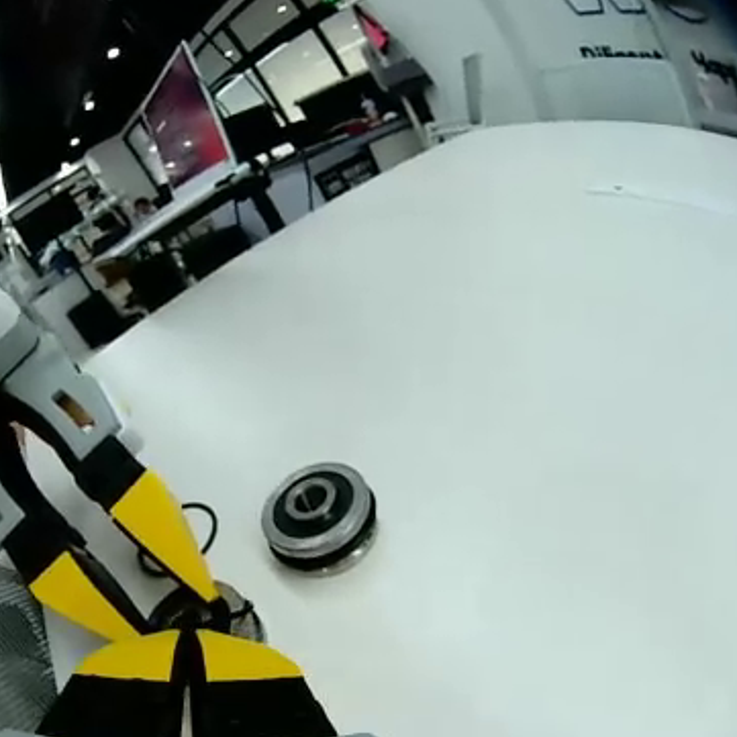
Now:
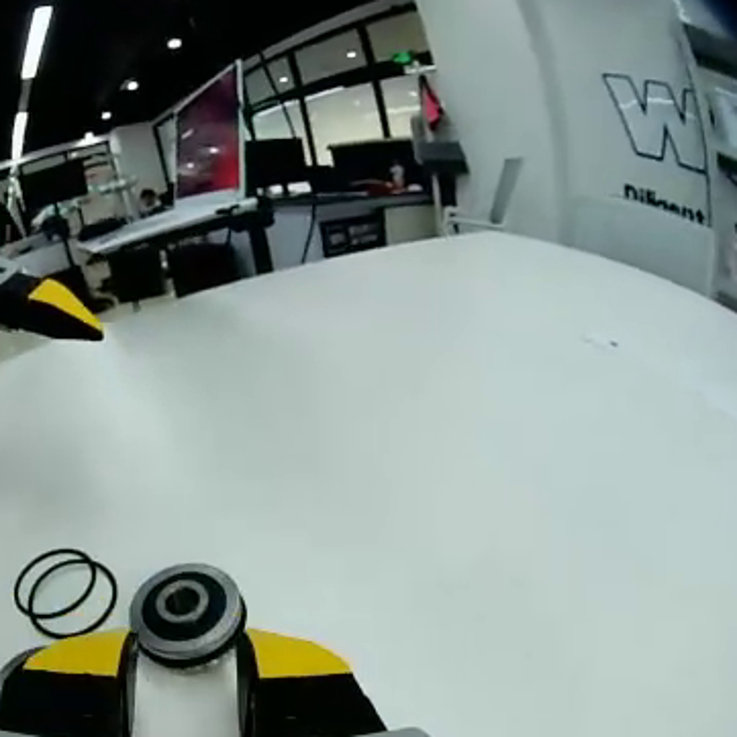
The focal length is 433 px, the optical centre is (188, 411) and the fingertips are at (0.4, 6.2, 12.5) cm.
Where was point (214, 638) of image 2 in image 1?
[349, 528]
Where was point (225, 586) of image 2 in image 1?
[350, 478]
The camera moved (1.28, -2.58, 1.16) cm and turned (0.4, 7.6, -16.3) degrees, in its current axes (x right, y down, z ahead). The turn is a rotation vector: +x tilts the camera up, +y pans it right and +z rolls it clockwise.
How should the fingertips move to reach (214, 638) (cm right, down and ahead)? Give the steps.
Same point in image 1: (349, 528)
Lens distortion: too large to triangulate
Estimated depth ~ 13.2 cm
Right of the camera ~ 0.9 cm
Down from the camera ~ 7.7 cm
Offset = (right, down, depth) - fingertips = (0.9, 7.7, 13.2) - (0.4, 6.2, 12.5) = (0.5, 1.5, 0.7) cm
Between the fingers? maybe
